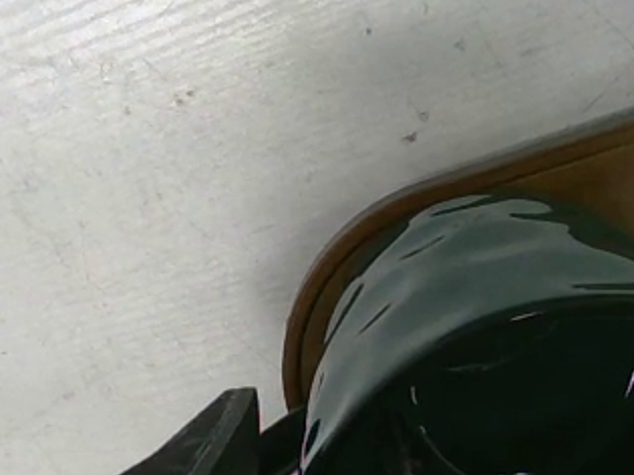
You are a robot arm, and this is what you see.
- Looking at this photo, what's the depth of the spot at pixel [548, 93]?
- 20.5 cm
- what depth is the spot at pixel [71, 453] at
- 23.9 cm
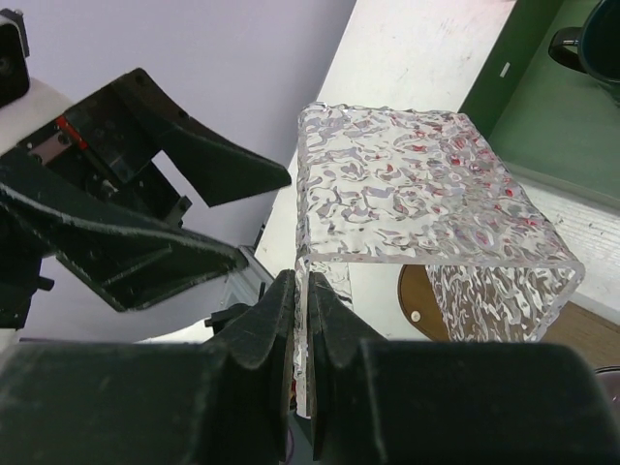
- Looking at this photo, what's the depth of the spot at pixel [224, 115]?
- 69.1 cm
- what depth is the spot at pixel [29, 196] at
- 17.0 cm
